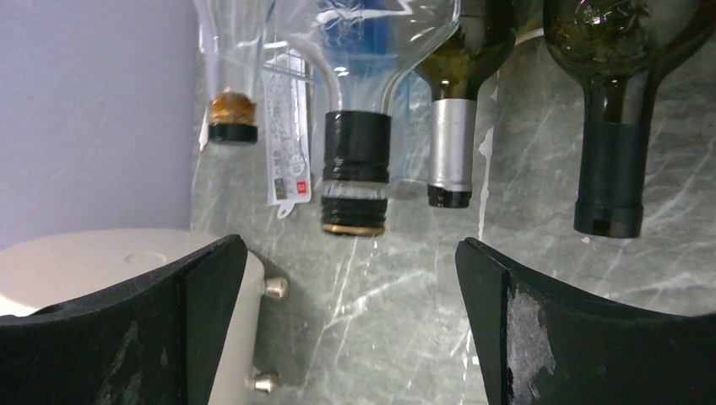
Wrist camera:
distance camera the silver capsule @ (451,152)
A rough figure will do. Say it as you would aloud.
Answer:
two hundred thirty-two millimetres
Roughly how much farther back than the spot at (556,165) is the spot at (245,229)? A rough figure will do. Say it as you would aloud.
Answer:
two hundred fifty-six millimetres
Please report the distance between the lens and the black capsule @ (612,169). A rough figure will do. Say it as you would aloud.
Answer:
one hundred seventy-six millimetres
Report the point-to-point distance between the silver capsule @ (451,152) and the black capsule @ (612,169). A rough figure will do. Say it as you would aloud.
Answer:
eighty-seven millimetres
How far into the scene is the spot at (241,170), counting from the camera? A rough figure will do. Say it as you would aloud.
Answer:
five hundred millimetres
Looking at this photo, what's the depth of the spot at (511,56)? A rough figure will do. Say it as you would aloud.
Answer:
two hundred fifty-eight millimetres
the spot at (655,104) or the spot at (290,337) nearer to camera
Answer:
the spot at (655,104)
